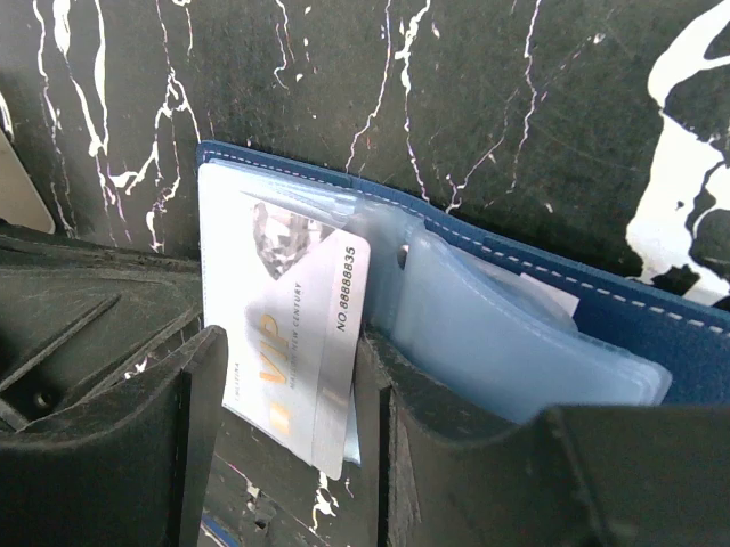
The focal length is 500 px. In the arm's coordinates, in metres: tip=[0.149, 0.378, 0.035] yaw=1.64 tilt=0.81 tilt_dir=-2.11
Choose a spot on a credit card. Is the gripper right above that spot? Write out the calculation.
Credit card: pixel (295, 331)
Going straight down, the gripper lands at: (289, 334)
Offset right in the picture: about 0.002 m
Offset up in the picture: about 0.003 m
Picture right, in the arm's axes = (cos(yaw), sin(yaw)) = (cos(1.64), sin(1.64)) = (-0.069, 0.998)
Picture up, in the arm's axes = (-sin(yaw), cos(yaw)) = (-0.998, -0.069)
Move = offset right * picture right + offset up * picture up = 0.002 * (-0.069, 0.998) + 0.003 * (-0.998, -0.069) = (-0.003, 0.002) m
Target = tip + move = (0.149, 0.378) + (-0.003, 0.002) = (0.146, 0.380) m
Distance to move = sqrt((-0.003)^2 + 0.002^2) = 0.004 m
Lined up (within 0.02 m)? 0.004 < 0.02, so yes
